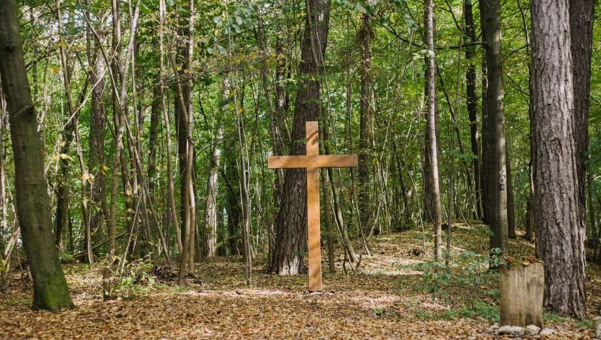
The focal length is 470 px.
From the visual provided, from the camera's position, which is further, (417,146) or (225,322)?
(417,146)

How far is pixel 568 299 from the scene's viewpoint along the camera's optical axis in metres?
5.88

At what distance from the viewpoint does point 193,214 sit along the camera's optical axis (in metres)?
7.84

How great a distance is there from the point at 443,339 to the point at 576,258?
90.9 inches

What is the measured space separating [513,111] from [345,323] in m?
15.7

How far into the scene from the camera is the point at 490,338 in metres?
4.87

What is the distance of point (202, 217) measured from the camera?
20938mm

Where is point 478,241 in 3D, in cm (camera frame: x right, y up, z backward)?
(499, -201, -1309)

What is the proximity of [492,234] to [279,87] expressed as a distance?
20.4 ft

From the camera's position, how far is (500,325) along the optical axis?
5105 mm

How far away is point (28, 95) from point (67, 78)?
2.49 metres

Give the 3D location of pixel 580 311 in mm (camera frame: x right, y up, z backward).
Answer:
(3519, -1778, -5871)

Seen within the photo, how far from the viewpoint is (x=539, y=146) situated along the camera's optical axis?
598 cm

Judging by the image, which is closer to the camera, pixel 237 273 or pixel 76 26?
pixel 76 26

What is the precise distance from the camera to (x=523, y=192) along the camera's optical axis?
25.8 meters

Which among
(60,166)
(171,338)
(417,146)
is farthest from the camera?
(417,146)

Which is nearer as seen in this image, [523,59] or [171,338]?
[171,338]

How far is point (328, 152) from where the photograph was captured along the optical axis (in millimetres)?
10109

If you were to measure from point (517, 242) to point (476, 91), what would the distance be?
23.1 ft

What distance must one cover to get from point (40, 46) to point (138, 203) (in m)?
3.99

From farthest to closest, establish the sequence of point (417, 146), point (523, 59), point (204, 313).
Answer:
point (417, 146) → point (523, 59) → point (204, 313)

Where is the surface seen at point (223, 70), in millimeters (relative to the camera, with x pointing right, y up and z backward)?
(-1241, 1611, -7551)

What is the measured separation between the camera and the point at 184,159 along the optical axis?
38.2 feet
